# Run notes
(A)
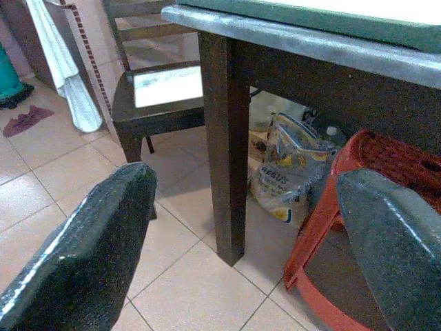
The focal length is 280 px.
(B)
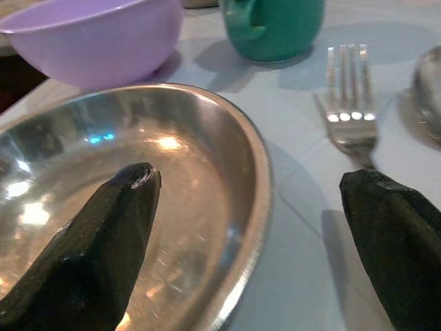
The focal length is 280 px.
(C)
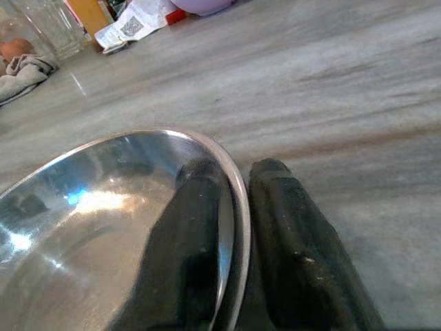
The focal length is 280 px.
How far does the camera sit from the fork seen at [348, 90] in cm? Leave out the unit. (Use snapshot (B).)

15.1

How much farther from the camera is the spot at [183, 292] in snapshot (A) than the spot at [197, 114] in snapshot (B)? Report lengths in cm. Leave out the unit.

66.9

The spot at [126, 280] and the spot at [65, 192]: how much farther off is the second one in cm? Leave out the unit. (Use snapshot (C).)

4.9

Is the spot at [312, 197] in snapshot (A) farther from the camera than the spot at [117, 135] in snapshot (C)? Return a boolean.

true

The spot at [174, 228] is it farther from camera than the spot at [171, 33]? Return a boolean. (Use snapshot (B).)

false

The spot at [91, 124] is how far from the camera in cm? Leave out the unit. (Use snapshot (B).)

17.3

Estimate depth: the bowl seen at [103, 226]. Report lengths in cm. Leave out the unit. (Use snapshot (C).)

15.8

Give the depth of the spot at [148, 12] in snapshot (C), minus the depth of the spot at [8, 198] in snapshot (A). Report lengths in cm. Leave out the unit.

-64.8

